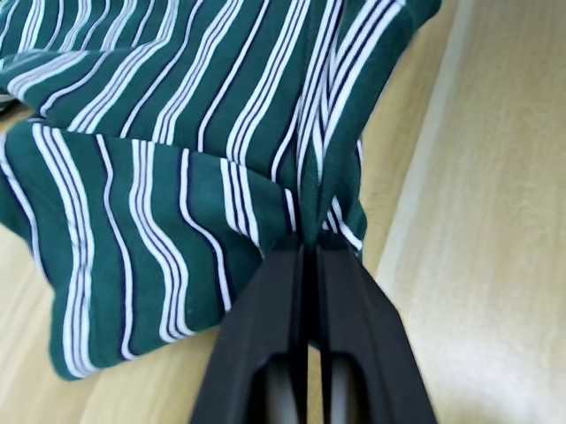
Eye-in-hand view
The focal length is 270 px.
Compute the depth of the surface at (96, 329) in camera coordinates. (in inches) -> It's about 4.5 in away.
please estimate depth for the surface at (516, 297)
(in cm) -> Roughly 10.3 cm.
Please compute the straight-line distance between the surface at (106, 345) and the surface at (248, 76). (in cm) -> 13.7 cm or so.
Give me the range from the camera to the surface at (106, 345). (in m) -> I'd estimate 0.112 m.
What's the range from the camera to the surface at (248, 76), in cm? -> The depth is 13.2 cm.
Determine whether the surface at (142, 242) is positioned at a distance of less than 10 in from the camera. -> yes
